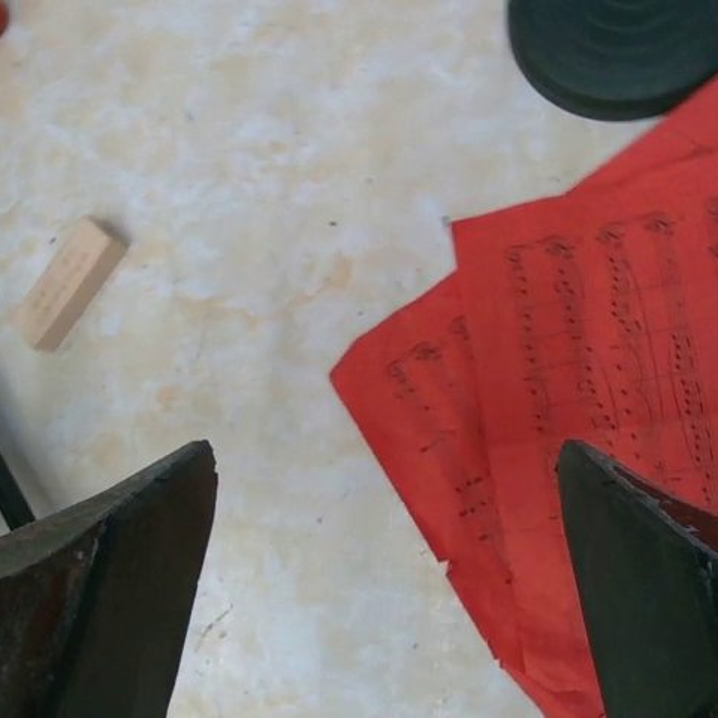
If the left side of the image is trimmed away right up to the gripper, is the wooden block located at (89, 255) removed?
yes
If the wooden block located at (89, 255) were dragged vertically to the bottom of the photo, would the bottom-left quarter contain it?
yes
